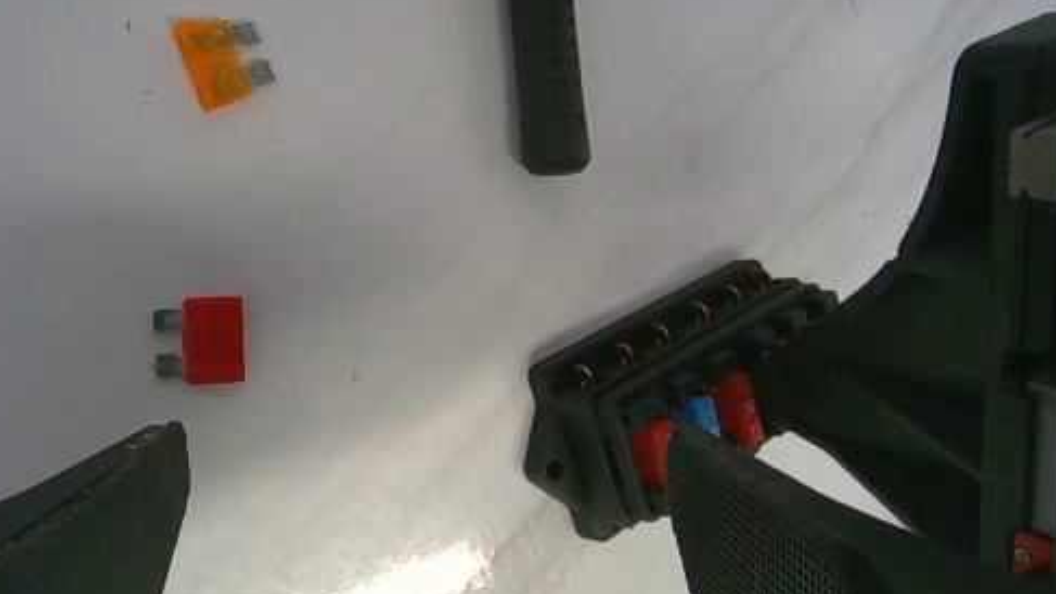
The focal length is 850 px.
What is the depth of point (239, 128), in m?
0.190
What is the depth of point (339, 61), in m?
0.202
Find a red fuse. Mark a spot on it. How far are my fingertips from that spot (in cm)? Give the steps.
Where the fingertips would meet: pixel (389, 435), depth: about 15.0 cm
Red fuse: pixel (649, 443), depth: about 20.9 cm
Ahead = object depth - fingertip depth = 20.9 - 15.0 = 5.9 cm
Right of the fingertips: about 6.1 cm
Down from the fingertips: about 0.9 cm
Distance = sqrt(ahead^2 + right^2 + down^2) = sqrt(5.9^2 + 6.1^2 + 0.9^2) = 8.5 cm
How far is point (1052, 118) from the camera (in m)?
0.108
